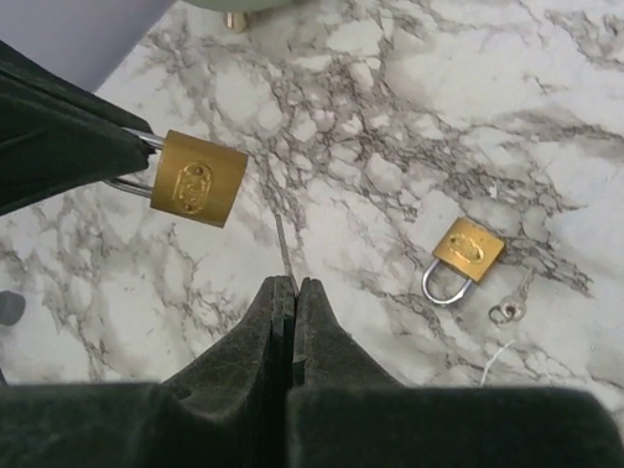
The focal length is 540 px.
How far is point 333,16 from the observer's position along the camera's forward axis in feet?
1.633

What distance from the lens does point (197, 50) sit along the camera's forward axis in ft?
1.876

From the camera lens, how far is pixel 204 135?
513 mm

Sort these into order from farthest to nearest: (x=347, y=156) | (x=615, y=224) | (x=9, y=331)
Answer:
(x=9, y=331) > (x=347, y=156) > (x=615, y=224)

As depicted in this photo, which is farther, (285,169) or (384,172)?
(285,169)

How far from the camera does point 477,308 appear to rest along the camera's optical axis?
338mm

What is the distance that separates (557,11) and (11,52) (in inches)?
14.56

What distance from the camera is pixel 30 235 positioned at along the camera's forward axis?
579 millimetres

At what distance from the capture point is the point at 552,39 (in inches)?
15.20

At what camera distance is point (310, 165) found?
44.2 cm

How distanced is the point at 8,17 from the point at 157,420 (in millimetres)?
686

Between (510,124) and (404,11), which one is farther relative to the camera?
(404,11)

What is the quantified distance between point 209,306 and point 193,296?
2.0 centimetres

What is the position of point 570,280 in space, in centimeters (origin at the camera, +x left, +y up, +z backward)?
(-15.5, -2.8, -32.0)

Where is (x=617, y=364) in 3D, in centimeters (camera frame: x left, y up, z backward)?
(-16.7, -7.2, -29.2)

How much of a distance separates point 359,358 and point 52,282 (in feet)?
1.694

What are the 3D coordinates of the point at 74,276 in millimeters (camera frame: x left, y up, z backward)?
(229, -41, -521)

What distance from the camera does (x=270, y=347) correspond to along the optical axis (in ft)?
0.315

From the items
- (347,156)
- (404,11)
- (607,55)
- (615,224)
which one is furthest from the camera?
(404,11)

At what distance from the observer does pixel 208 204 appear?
0.207 m

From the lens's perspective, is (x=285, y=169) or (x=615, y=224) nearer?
(x=615, y=224)

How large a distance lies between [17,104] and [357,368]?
0.152 metres

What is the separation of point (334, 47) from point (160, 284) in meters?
0.261
